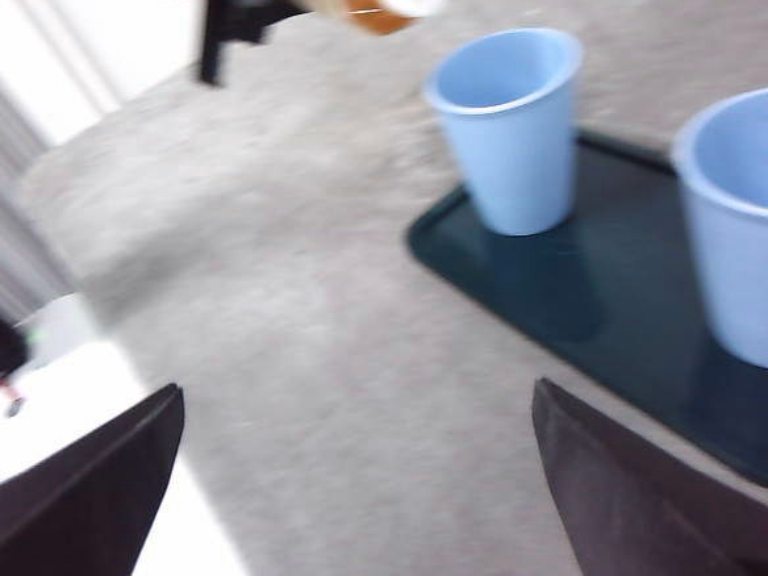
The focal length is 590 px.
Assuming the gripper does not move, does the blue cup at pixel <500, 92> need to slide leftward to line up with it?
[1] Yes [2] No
1
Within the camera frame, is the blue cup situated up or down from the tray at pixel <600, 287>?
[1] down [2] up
2
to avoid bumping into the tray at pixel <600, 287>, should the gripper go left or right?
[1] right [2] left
2
